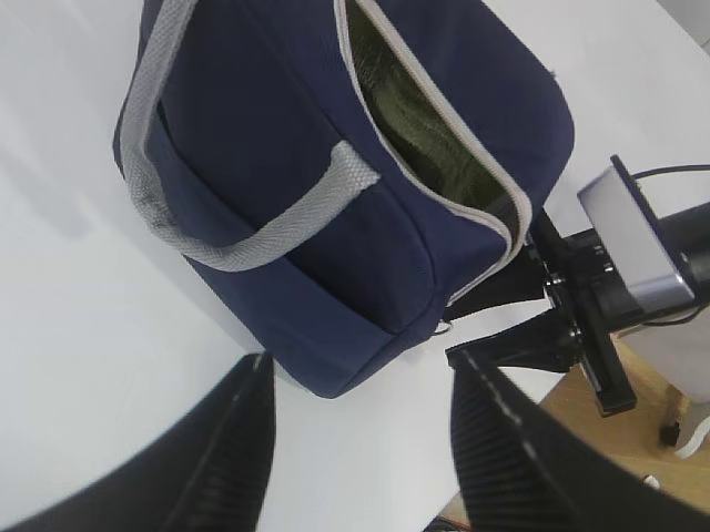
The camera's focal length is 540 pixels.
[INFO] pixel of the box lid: No box lid visible
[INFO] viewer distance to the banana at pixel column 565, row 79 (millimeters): Banana not visible
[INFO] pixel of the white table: column 78, row 334
